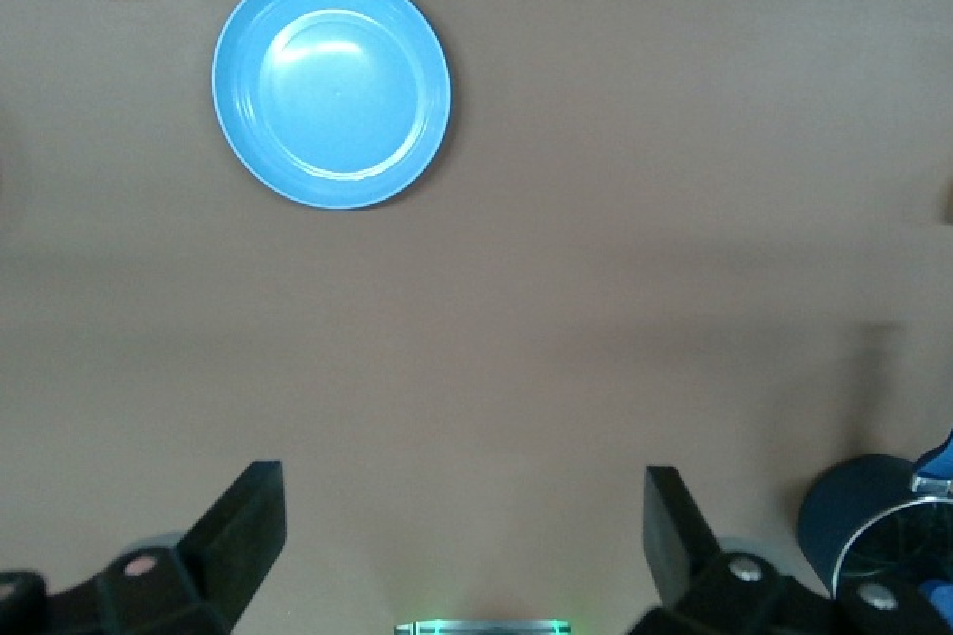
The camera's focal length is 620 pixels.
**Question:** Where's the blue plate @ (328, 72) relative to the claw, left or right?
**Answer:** left

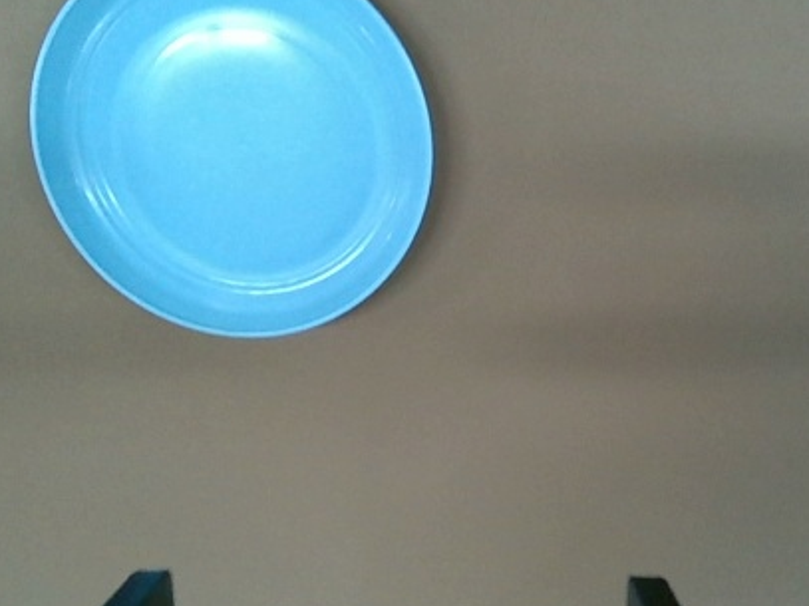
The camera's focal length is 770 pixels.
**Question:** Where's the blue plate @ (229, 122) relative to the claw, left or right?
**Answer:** left

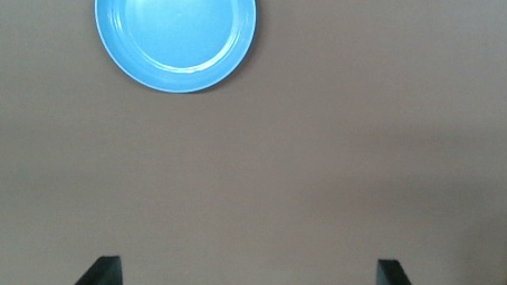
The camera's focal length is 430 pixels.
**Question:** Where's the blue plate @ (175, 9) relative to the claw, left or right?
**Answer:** left

